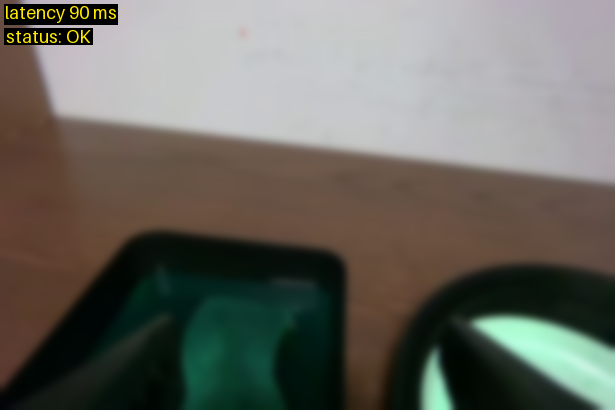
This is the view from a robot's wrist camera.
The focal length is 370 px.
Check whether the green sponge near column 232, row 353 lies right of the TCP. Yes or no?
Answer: No
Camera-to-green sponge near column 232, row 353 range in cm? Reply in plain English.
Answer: 23.9 cm.
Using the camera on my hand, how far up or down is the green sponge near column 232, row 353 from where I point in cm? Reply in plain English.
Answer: Jog 11.9 cm down.
